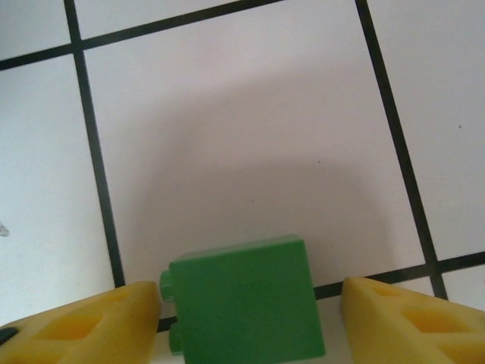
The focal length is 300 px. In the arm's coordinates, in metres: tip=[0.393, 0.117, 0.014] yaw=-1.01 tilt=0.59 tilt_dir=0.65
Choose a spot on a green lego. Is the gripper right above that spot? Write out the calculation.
Green lego: at (242, 303)
Where the gripper would land: (248, 295)
Offset right in the image ≈ 0.000 m
Offset up in the image ≈ 0.001 m
Image right, in the arm's axes = (cos(yaw), sin(yaw)) = (cos(-1.01), sin(-1.01)) = (0.532, -0.847)
Image up, in the arm's axes = (-sin(yaw), cos(yaw)) = (0.847, 0.532)
Move = offset right × image right + offset up × image up = 0.000 × (0.532, -0.847) + 0.001 × (0.847, 0.532) = (0.001, 0.001) m
New position = tip + move = (0.393, 0.117) + (0.001, 0.001) = (0.394, 0.118) m
Distance to move = √(0.001² + 0.001²) = 0.001 m
Lined up (within 0.02 m)? 0.001 < 0.02, so yes
